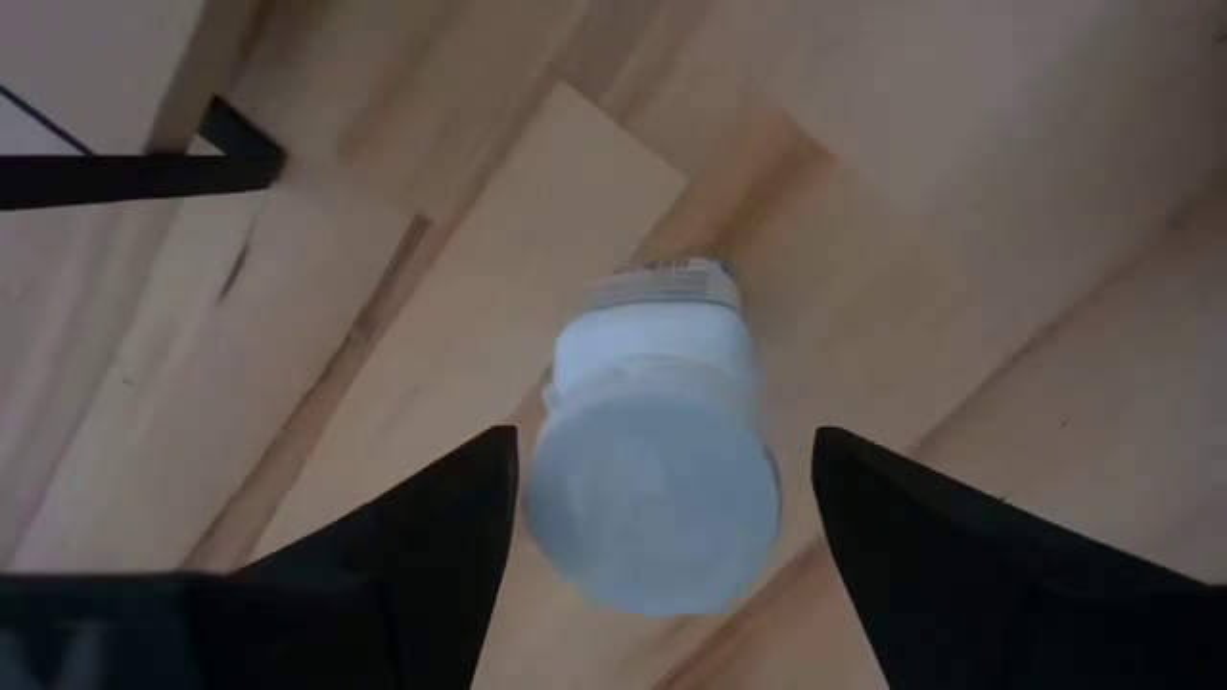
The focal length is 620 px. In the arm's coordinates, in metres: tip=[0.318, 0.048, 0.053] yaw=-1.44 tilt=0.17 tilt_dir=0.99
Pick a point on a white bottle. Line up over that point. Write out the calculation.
White bottle: at (654, 482)
Going straight down, the gripper lands at: (675, 458)
Error right in the image ≈ -0.003 m
Error up in the image ≈ 0.003 m
Image right, in the arm's axes = (cos(yaw), sin(yaw)) = (cos(-1.44), sin(-1.44)) = (0.130, -0.991)
Image up, in the arm's axes = (-sin(yaw), cos(yaw)) = (0.991, 0.130)
Move = error right * image right + error up * image up = -0.003 * (0.130, -0.991) + 0.003 * (0.991, 0.130) = (0.003, 0.003) m
New position = tip + move = (0.318, 0.048) + (0.003, 0.003) = (0.321, 0.051) m
Length of the move = sqrt(0.003^2 + 0.003^2) = 0.004 m
Already lined up (within 0.02 m)? 0.004 < 0.02, so yes
